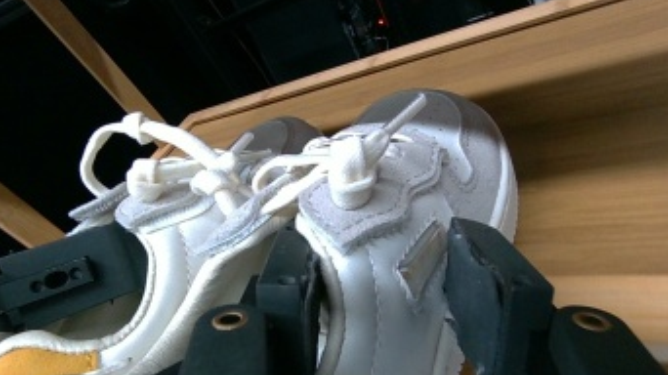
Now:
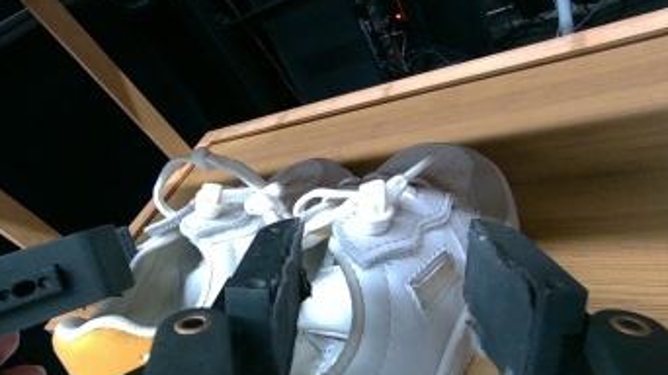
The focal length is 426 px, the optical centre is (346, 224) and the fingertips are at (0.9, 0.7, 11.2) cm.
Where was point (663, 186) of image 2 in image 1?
[652, 121]
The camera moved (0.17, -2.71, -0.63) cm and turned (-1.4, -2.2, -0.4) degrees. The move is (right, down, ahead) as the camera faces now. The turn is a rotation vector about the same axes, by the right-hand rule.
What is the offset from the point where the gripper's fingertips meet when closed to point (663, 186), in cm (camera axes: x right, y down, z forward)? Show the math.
In image 1: (652, 121)
Lens distortion: small
Without the rotation = (652, 121) rotated by (1.4, 2.2, 0.4) degrees = (680, 109)
Shift in y = 109 − 186 = -77 px
Pixels from centre = 109 − 224 = -115 px
Depth = (focal length × move down − pixels from centre × move ahead) ÷ shift = (426 × (-2.71) − (-115) × (-0.63)) ÷ (-77) = (-1154.46 − 72.45) ÷ (-77) = -1226.91 ÷ (-77) = 15.9 cm
Right of the camera = (x − centre x) × depth ÷ focal length = (663 − 346) × 15.9 ÷ 426 = 11.8 cm
Down from the camera = (y − centre y) × depth ÷ focal length = (186 − 224) × 15.9 ÷ 426 = -1.4 cm
From the fingertips = (right, down, depth) − fingertips = (11.8, -1.4, 15.9) − (0.9, 0.7, 11.2) = (10.9, -2.1, 4.7) cm
Between the fingers? no
